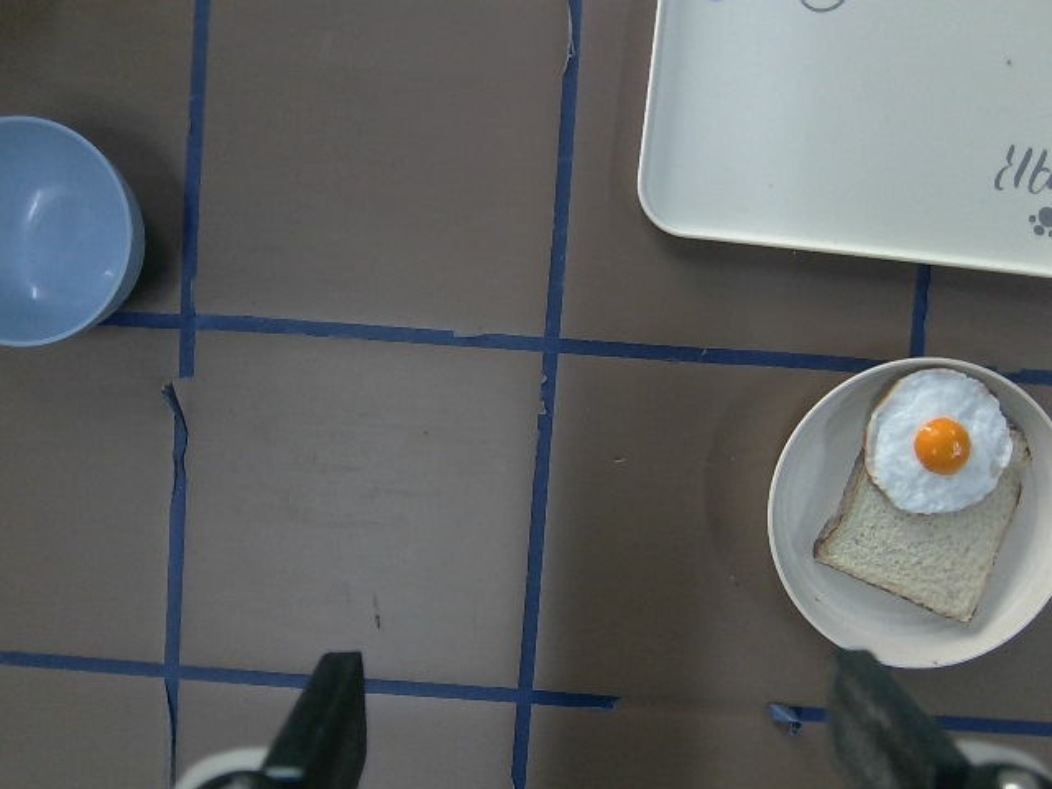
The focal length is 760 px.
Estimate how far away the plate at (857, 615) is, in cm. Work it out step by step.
Actual span ≈ 19.8 cm
Opposite edges: (909, 359), (909, 666)
Apparent span = 666 - 359 = 307 px
Depth = focal length · actual span / apparent span = 760 · 19.8 / 307 = 49.0 cm
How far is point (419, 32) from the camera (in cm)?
49.2
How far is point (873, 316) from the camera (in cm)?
50.0
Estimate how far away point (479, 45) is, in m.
0.492
